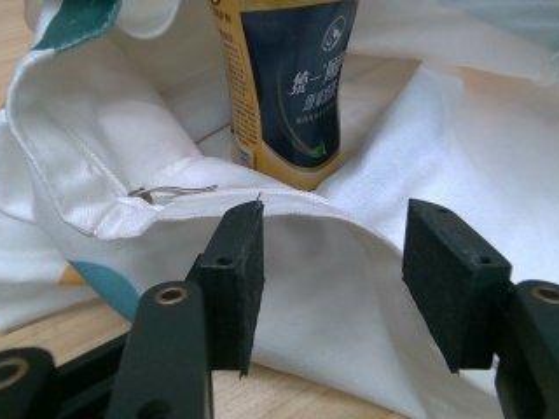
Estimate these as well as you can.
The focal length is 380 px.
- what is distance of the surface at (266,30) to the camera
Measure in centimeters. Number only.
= 13
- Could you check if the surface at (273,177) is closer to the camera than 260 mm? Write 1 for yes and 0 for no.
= 1
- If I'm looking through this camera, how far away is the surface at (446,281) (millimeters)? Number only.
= 79
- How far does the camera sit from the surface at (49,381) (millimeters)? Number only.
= 56
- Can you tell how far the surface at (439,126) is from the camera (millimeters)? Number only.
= 191
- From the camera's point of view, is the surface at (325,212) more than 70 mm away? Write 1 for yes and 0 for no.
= 1
